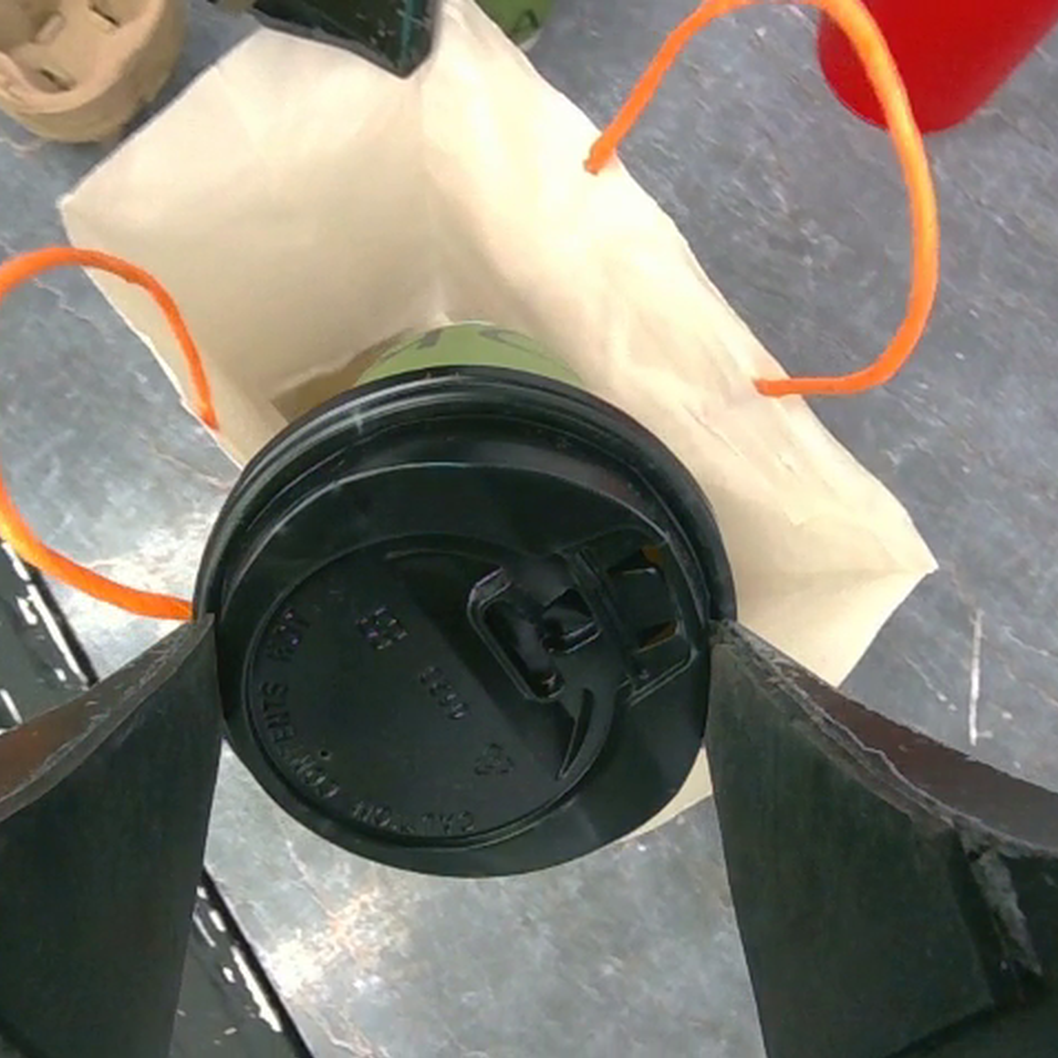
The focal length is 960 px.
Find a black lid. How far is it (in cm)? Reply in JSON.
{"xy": [463, 569], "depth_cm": 13.9}
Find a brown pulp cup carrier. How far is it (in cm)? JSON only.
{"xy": [67, 60], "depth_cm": 50.6}
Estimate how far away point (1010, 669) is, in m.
0.50
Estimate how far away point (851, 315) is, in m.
0.52
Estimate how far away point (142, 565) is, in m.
0.50
